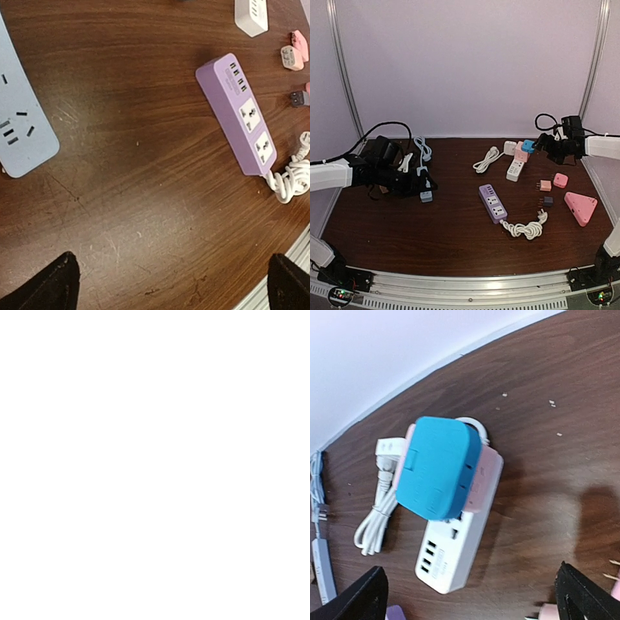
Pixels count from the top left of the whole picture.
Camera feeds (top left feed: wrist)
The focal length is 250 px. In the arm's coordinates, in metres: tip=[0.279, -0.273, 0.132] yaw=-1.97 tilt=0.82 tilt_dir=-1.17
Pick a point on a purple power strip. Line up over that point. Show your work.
Purple power strip: pixel (241, 112)
Where the gripper would land: (84, 218)
Gap right in the picture ~ 0.168 m
Gap up in the picture ~ 0.110 m
Picture right, in the arm's axes = (cos(yaw), sin(yaw)) = (cos(-1.97), sin(-1.97)) = (-0.389, -0.921)
Picture up, in the arm's axes = (-sin(yaw), cos(yaw)) = (0.921, -0.389)
Move = gap right * picture right + gap up * picture up = 0.168 * (-0.389, -0.921) + 0.110 * (0.921, -0.389) = (0.036, -0.198) m
Goal = tip + move = (0.279, -0.273) + (0.036, -0.198) = (0.315, -0.471) m
Length of the move = sqrt(0.036**2 + (-0.198)**2) = 0.201 m
Lined up already (within 0.02 m)? 0.201 >= 0.02, so no
